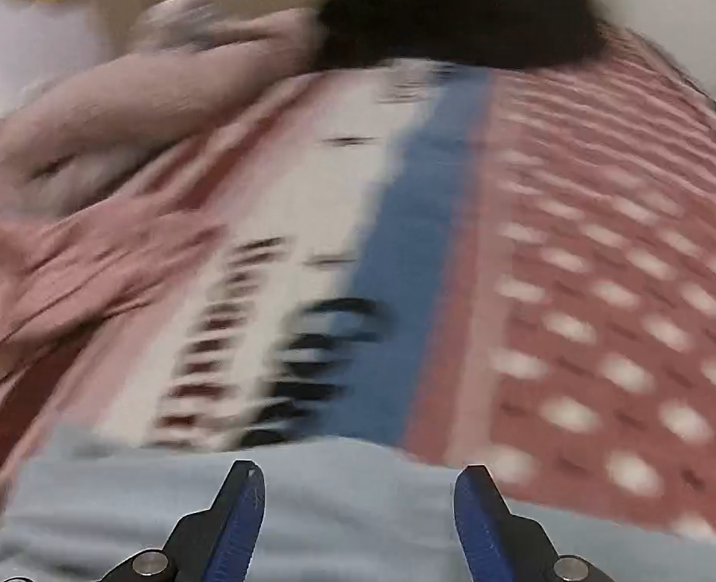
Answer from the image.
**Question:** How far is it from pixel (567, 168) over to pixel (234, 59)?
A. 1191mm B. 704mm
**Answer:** B

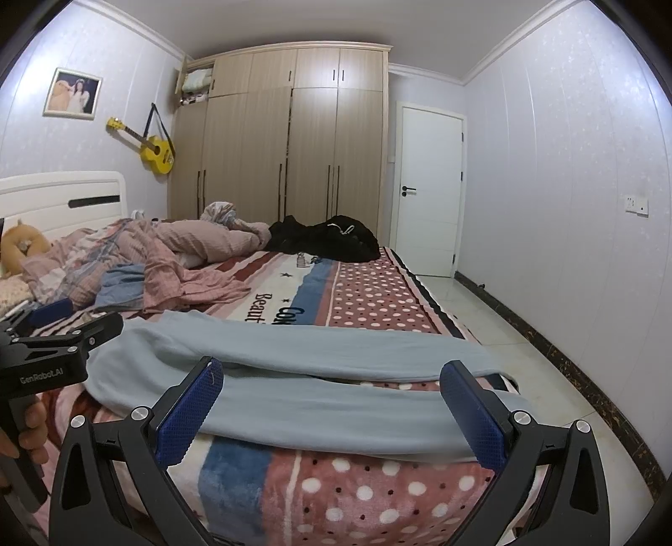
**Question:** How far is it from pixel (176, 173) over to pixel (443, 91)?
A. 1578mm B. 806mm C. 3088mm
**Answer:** C

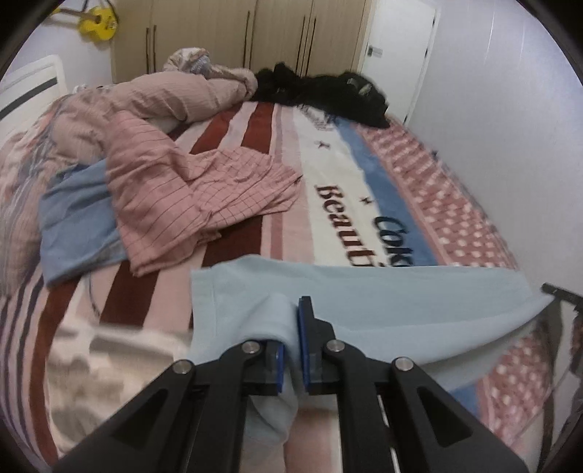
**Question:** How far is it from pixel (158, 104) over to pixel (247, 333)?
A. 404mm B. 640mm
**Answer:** B

